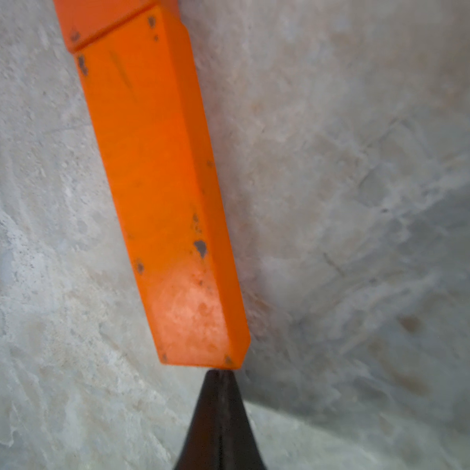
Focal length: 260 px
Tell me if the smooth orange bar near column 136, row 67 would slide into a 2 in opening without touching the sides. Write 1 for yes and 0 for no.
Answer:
1
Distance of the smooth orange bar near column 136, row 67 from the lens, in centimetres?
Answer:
It's about 6.4 cm away.
